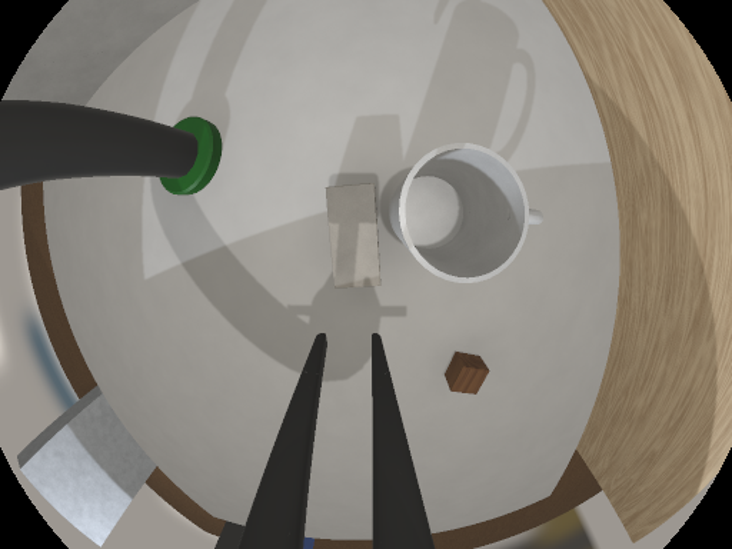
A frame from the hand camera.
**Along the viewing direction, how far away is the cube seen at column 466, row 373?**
229 millimeters

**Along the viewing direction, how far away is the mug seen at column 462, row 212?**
219 millimeters

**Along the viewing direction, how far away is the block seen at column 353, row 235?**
198 millimeters

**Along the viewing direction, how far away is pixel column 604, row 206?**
207 millimeters

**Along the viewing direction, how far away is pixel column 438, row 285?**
242 millimeters

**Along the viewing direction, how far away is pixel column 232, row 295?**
255 millimeters

